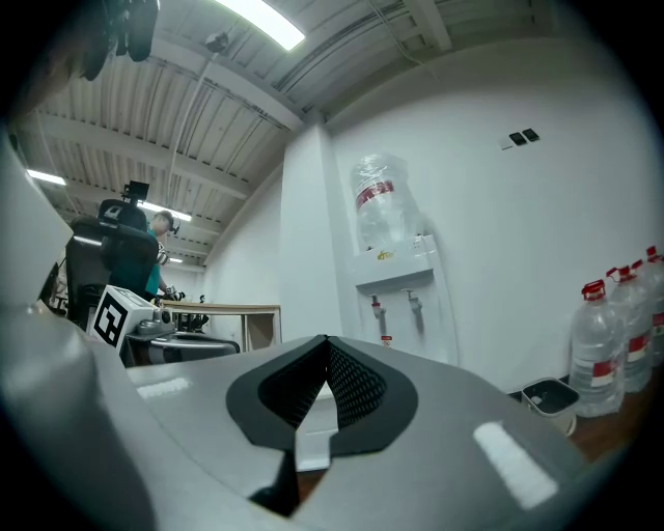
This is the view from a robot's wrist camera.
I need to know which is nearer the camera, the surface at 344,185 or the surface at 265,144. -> The surface at 344,185
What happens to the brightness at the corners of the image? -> The corners fade to black.
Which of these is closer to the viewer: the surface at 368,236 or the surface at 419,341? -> The surface at 419,341
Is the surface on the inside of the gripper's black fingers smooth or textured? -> Textured
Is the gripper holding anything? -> No, nothing is held between its jaws.
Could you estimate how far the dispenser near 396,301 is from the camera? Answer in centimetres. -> 45.6 cm
